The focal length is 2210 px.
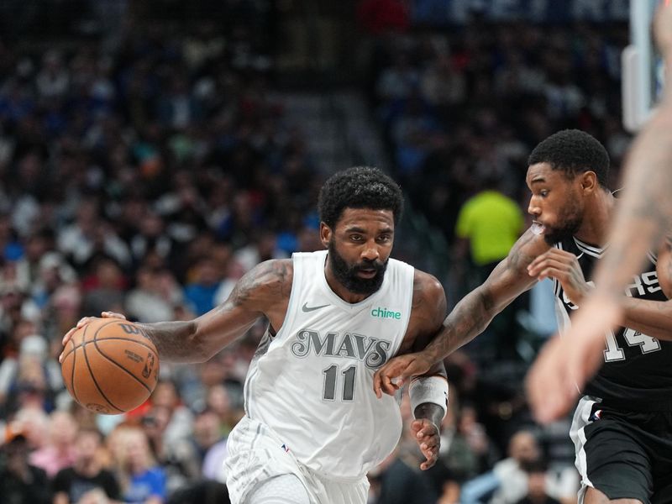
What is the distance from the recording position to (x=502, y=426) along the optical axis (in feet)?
76.3

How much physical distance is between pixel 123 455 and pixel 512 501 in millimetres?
3448

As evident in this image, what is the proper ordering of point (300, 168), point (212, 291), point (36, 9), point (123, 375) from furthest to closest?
1. point (36, 9)
2. point (300, 168)
3. point (212, 291)
4. point (123, 375)

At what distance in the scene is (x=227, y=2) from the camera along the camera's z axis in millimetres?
39031

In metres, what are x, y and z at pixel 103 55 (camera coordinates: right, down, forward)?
(-3.73, -3.15, 35.53)

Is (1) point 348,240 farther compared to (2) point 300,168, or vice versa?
(2) point 300,168

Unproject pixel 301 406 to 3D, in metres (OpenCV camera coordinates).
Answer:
(-0.17, 0.75, 10.74)

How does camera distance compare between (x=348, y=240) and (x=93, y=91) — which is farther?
(x=93, y=91)

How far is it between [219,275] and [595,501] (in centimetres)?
1608

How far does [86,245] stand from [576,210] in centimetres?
1680

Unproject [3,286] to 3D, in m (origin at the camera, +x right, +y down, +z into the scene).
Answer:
(-3.48, 0.37, 23.19)

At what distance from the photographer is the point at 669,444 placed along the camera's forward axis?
998cm

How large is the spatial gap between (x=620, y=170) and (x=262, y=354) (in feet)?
73.8

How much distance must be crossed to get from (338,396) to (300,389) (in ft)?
0.68

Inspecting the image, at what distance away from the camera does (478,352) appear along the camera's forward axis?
26891 mm

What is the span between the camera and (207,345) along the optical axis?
36.4ft

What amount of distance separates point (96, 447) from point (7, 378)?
292 cm

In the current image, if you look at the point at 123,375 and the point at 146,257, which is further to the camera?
the point at 146,257

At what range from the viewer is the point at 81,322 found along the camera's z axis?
10.9 meters

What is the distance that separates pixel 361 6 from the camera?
3887cm

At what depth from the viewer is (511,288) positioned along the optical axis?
10805mm

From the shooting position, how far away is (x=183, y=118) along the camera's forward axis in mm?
33437

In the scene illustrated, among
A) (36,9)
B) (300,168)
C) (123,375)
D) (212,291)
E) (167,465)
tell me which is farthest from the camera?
(36,9)
